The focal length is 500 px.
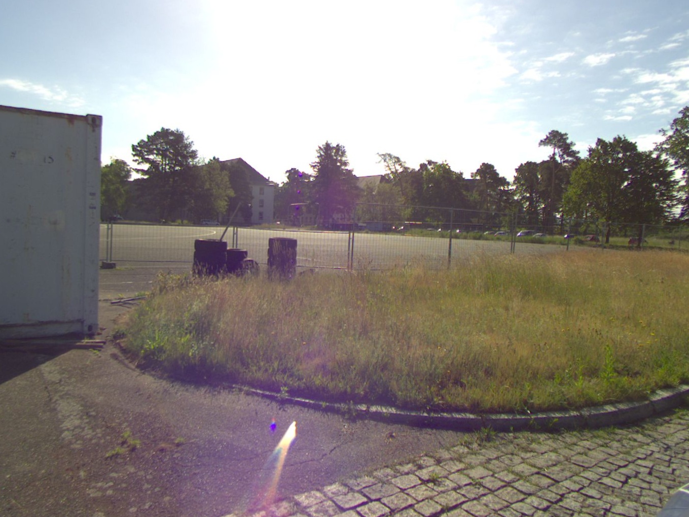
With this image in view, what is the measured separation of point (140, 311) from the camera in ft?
21.7

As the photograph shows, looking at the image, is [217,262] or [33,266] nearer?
[33,266]

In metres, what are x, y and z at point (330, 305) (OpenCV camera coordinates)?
(-0.23, 0.67, 7.55)

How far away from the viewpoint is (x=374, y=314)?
6.82 metres

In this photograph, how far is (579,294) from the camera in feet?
31.7

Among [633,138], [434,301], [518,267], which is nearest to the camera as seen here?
[434,301]

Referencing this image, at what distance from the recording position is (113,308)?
751cm

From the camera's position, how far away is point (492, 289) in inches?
380

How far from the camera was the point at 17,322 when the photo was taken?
17.8ft

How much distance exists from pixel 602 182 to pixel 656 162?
5794 millimetres

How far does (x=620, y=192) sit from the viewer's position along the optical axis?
198 ft

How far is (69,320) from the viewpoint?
5.80 metres

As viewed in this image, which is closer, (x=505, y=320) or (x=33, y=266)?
(x=33, y=266)

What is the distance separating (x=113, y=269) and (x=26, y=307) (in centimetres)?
706

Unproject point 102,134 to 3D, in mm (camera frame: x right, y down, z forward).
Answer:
(-2948, -1443, 5794)

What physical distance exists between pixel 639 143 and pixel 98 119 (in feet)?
199

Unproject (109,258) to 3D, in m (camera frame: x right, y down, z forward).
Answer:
(-7.32, 0.00, 15.00)

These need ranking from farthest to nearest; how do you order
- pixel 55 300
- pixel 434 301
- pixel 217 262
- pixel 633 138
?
pixel 633 138 > pixel 217 262 > pixel 434 301 > pixel 55 300

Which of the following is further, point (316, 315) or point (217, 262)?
point (217, 262)

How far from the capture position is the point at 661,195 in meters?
56.3

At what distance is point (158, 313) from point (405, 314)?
301cm

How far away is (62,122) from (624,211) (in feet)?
193

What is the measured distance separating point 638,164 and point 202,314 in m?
57.8
